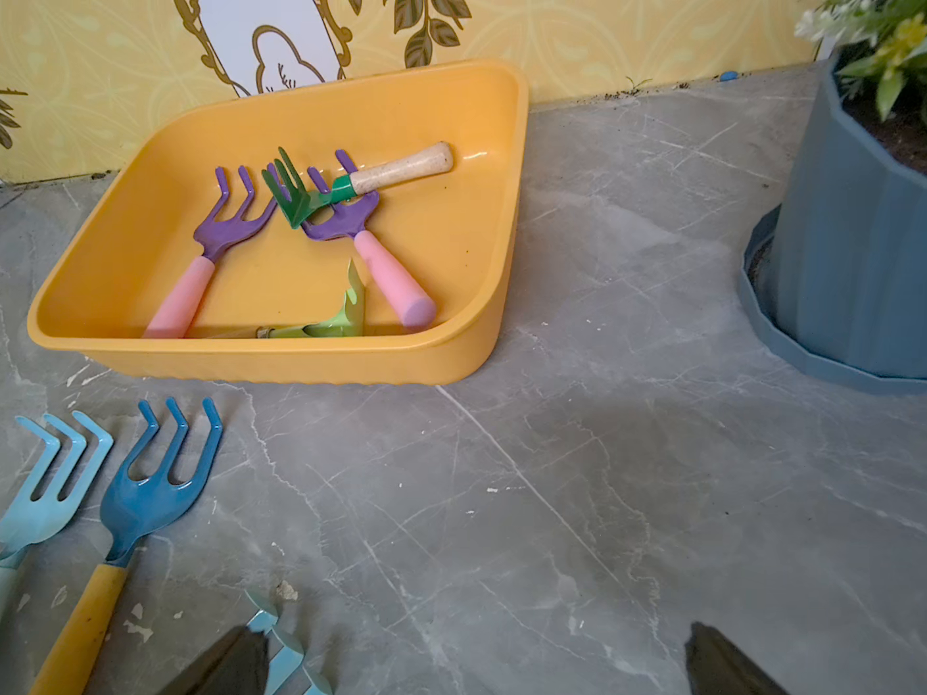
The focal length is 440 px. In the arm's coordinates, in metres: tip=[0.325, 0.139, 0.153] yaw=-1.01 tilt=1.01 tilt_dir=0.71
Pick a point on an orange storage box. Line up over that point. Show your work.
Orange storage box: pixel (442, 220)
Spot straight below the gripper: (528, 665)
Error right in the image ≈ -0.049 m
Error up in the image ≈ 0.306 m
Image right, in the arm's axes = (cos(yaw), sin(yaw)) = (cos(-1.01), sin(-1.01)) = (0.532, -0.847)
Image up, in the arm's axes = (-sin(yaw), cos(yaw)) = (0.847, 0.532)
Move = error right × image right + error up × image up = -0.049 × (0.532, -0.847) + 0.306 × (0.847, 0.532) = (0.233, 0.204) m
Target = tip + move = (0.325, 0.139) + (0.233, 0.204) = (0.558, 0.343) m
Distance to move = √(0.233² + 0.204²) = 0.310 m
Lined up already (within 0.02 m)? 0.310 ≥ 0.02, so no
